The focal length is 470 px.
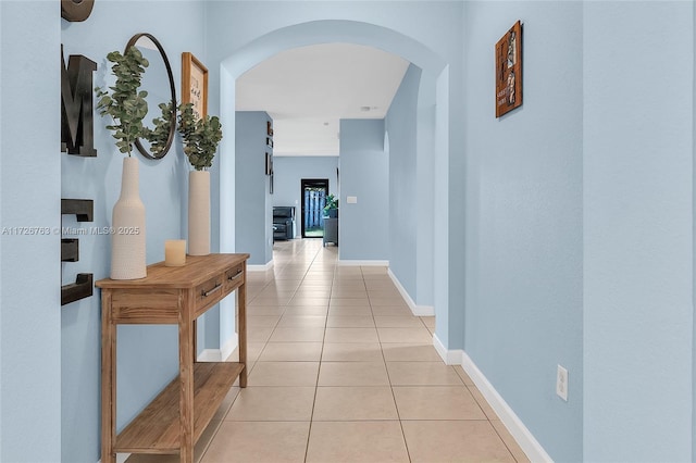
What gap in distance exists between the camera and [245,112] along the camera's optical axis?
295 inches

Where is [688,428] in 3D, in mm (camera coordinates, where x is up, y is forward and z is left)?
(-417, 985, -720)

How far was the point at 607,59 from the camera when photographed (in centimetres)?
117

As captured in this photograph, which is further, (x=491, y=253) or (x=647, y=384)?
(x=491, y=253)

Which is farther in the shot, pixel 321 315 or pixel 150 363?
pixel 321 315

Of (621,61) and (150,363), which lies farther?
(150,363)

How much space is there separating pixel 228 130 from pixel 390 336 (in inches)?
79.1

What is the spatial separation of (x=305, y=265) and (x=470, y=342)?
5.64 metres

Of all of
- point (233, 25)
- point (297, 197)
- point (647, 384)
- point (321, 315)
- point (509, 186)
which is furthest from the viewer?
point (297, 197)

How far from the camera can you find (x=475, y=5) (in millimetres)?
2736

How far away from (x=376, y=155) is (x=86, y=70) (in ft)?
22.1

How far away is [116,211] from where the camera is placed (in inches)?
67.1

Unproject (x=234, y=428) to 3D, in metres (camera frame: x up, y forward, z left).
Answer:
(-0.91, 2.15, 0.52)

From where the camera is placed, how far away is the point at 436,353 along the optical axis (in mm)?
3303

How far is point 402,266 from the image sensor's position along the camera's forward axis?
5.56 meters

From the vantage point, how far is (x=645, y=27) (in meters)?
1.04

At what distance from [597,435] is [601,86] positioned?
0.91 meters

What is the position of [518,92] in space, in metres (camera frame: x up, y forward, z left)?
(0.60, 2.01, -0.73)

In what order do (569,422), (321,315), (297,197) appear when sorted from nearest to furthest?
1. (569,422)
2. (321,315)
3. (297,197)

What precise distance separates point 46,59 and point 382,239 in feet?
24.3

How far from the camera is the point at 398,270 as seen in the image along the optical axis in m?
5.97

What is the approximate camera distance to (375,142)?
8.13 m

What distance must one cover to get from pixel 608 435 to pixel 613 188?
0.63 meters
